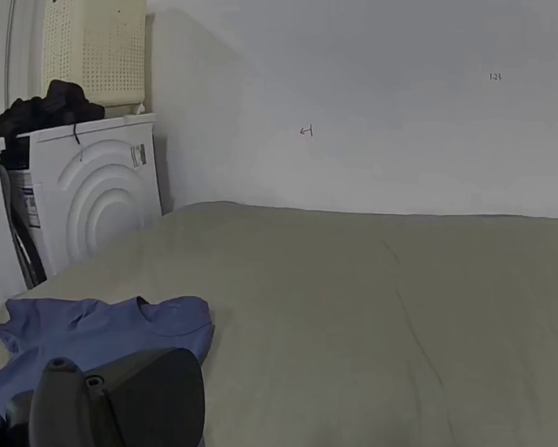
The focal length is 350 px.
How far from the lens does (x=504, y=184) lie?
98.7 centimetres

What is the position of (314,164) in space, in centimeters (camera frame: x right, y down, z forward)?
(12.1, -20.7, 122.3)

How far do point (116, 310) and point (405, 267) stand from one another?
1.914 ft

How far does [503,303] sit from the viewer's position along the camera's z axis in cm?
51.6

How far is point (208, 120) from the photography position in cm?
133.9

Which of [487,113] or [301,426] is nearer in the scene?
[301,426]

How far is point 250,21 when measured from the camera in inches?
45.62

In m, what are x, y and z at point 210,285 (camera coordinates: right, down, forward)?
(-0.143, 0.125, 0.719)

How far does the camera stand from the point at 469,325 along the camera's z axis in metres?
0.48

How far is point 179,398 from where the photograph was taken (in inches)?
3.44

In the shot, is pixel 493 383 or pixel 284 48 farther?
pixel 284 48

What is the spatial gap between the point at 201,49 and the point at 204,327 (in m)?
1.09

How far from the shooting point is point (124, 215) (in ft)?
3.94

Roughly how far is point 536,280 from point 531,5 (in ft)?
2.98

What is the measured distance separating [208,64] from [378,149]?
2.402 feet

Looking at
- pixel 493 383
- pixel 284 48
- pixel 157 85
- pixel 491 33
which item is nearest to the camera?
pixel 493 383

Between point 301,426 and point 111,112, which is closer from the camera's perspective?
point 301,426

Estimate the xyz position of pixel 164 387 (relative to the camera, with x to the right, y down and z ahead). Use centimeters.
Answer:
(-3.2, 4.1, 8.4)

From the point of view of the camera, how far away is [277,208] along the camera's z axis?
1.25 meters

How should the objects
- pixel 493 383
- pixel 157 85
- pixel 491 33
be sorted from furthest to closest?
pixel 157 85
pixel 491 33
pixel 493 383

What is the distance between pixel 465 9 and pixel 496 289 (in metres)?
0.90

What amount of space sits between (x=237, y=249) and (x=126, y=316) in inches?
13.83

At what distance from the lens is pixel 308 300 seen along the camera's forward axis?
2.087 feet
